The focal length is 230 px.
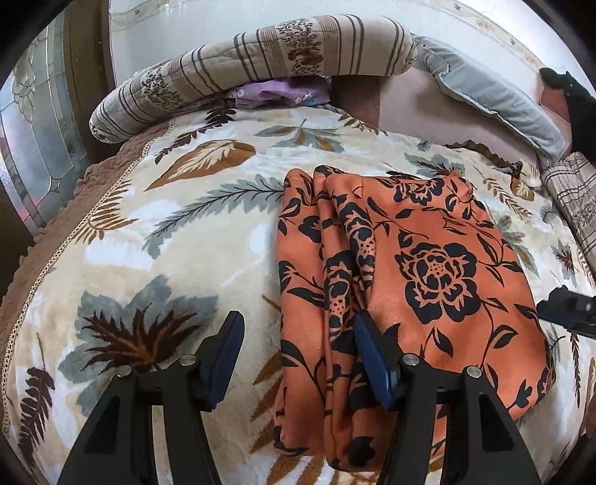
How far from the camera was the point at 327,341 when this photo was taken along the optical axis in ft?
0.38

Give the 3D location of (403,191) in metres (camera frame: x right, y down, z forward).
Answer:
(0.110, -0.067, 0.212)

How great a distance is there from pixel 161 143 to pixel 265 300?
0.40 m

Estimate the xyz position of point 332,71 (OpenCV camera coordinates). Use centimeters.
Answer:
(6.8, -36.1, 33.2)

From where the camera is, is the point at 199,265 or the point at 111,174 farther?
the point at 111,174

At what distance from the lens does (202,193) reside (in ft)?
0.84

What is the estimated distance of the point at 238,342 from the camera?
0.345ft

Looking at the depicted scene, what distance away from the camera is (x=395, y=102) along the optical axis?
0.41 meters

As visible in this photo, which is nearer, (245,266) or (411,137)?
(245,266)

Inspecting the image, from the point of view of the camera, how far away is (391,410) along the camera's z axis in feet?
0.20

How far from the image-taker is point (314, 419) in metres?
0.09

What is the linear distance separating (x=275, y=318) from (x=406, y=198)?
0.558ft

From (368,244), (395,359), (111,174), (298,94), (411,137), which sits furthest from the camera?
(411,137)

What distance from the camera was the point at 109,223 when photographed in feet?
0.73

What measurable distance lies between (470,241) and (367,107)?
1.438ft

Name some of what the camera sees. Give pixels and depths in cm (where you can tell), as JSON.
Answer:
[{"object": "grey cushion", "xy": [495, 105]}, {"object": "striped beige quilt roll", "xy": [253, 63], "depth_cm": 29.4}, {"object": "folded orange garment", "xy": [428, 261], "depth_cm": 14.4}]

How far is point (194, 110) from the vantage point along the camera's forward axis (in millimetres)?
397

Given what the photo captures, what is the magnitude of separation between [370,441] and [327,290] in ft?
0.29
